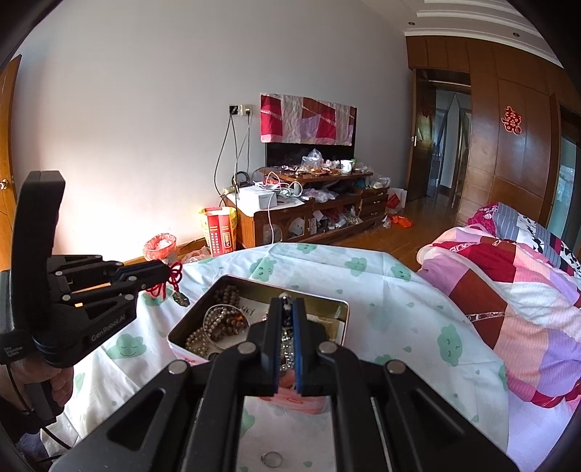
Along the camera's viewing axis, the spot at pixel (334, 228) is 173.0 cm out.
Of the spot at pixel (316, 280) and the spot at pixel (447, 244), the lower depth value goes to the spot at pixel (316, 280).
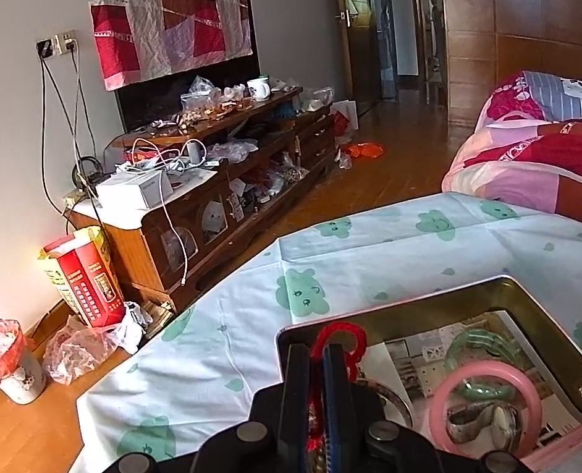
Along the camera's viewing axis, the spot at pixel (321, 2) is 255.8 cm out.
Of the spot at pixel (236, 186) and the spot at pixel (16, 174), the lower depth value goes to the spot at pixel (16, 174).
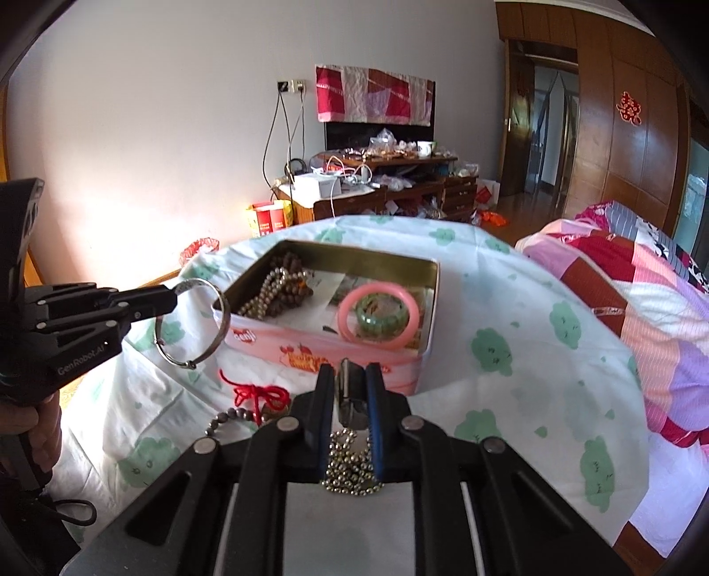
Along the camera's viewing axis, the spot at pixel (213, 281) is 32.7 cm out.
Of the spot at pixel (497, 132) and the spot at pixel (332, 472), the lower depth value goes to the spot at pixel (332, 472).
